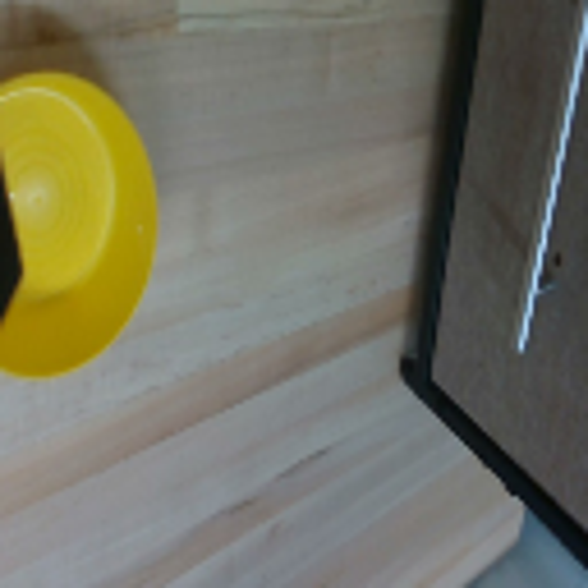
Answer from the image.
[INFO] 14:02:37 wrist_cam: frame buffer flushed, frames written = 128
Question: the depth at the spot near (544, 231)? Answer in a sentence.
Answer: The spot near (544, 231) sits 16.3 in from the camera.

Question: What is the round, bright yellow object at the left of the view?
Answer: A yellow plate or shallow dish

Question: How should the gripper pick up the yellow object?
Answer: It should grasp the rim gently and keep the object level while lifting.

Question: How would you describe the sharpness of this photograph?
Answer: Blurry and low in resolution

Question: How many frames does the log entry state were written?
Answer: 128 frames

